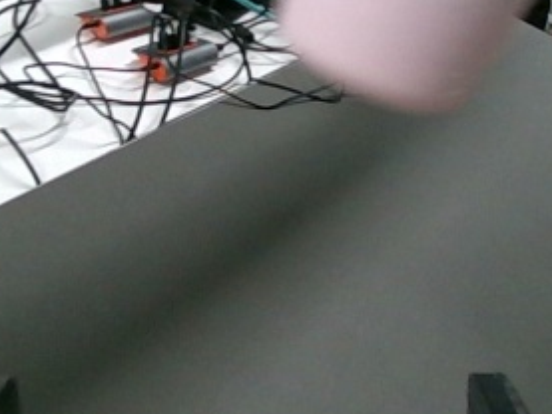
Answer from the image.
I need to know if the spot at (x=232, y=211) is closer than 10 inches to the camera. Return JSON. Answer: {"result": false}
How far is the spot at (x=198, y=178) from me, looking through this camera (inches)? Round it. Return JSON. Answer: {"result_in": 32}
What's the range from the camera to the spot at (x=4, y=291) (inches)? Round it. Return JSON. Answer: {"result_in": 25}
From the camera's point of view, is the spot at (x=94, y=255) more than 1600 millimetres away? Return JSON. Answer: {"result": false}
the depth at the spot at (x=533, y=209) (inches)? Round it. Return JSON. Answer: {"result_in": 35}
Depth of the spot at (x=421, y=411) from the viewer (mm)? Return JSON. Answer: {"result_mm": 649}
